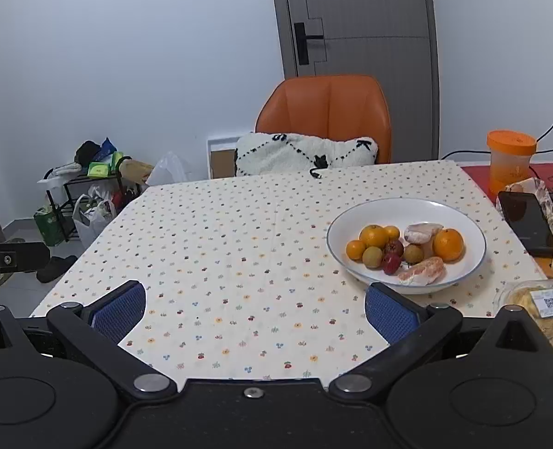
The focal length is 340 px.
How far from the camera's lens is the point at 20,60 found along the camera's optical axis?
66.88 inches

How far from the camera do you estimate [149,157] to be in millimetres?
2024

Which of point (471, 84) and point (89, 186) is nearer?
point (471, 84)

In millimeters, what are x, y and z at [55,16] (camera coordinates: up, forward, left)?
(1322, 1570, 1408)

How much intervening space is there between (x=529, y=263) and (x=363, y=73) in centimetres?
163.3

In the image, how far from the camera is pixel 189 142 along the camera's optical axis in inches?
77.55

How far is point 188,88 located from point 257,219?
1.52 m

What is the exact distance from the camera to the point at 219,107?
1.87 meters

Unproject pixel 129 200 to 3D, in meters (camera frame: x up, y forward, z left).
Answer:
(0.145, 2.009, 0.915)

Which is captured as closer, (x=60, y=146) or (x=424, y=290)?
(x=424, y=290)

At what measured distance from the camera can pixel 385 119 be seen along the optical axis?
98.2 cm

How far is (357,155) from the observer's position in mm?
998

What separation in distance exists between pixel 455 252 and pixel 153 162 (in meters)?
1.97

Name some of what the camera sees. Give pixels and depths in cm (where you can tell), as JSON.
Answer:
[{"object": "chair", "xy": [327, 113], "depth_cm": 113.8}, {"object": "white plate", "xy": [470, 260]}, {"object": "cream tablecloth", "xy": [244, 247], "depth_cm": 50.5}]

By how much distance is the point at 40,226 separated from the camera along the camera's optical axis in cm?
202.6

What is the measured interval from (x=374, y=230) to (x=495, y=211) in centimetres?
23.0

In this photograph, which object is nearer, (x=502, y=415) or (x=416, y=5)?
(x=502, y=415)

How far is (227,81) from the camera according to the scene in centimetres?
178.9
